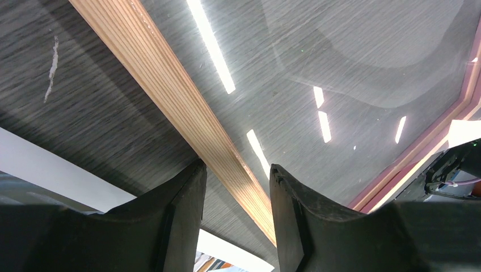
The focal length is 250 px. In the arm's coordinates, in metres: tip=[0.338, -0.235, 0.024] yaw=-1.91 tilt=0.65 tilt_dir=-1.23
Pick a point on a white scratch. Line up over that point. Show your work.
White scratch: at (55, 38)
Going straight down, the gripper lands at: (235, 166)
Offset right in the image ≈ -0.070 m
Offset up in the image ≈ 0.076 m
Image right, in the arm's axes = (cos(yaw), sin(yaw)) = (cos(-1.91), sin(-1.91)) = (-0.333, -0.943)
Image up, in the arm's axes = (-sin(yaw), cos(yaw)) = (0.943, -0.333)
Move = offset right * image right + offset up * image up = -0.070 * (-0.333, -0.943) + 0.076 * (0.943, -0.333) = (0.095, 0.041) m
New position = tip + move = (0.338, -0.235) + (0.095, 0.041) = (0.433, -0.194) m
Length of the move = sqrt(0.095^2 + 0.041^2) = 0.103 m
Lined up already (within 0.02 m)? 0.103 >= 0.02, so no
